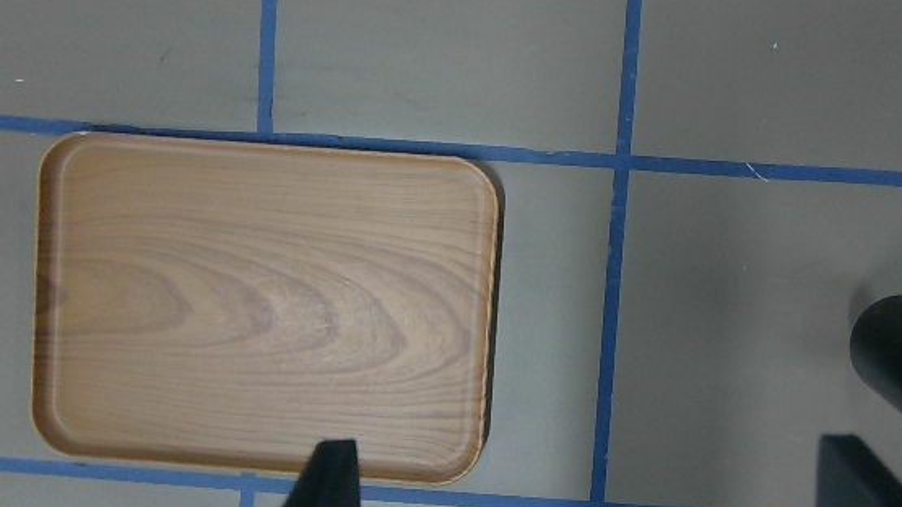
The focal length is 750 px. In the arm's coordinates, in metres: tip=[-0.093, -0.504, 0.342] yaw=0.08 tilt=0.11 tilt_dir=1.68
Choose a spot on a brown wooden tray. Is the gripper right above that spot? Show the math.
Brown wooden tray: at (247, 301)
Where the gripper would land: (549, 266)
Error right in the picture ≈ -0.207 m
Error up in the picture ≈ -0.020 m
Picture right, in the arm's axes = (cos(yaw), sin(yaw)) = (cos(0.08), sin(0.08)) = (0.997, 0.080)
Picture up, in the arm's axes = (-sin(yaw), cos(yaw)) = (-0.080, 0.997)
Move = error right × picture right + error up × picture up = -0.207 × (0.997, 0.080) + (-0.020) × (-0.080, 0.997) = (-0.205, -0.036) m
Target = tip + move = (-0.093, -0.504) + (-0.205, -0.036) = (-0.298, -0.540) m
Distance to move = √((-0.205)² + (-0.036)²) = 0.208 m
Lined up (within 0.02 m)? 0.208 ≥ 0.02, so no
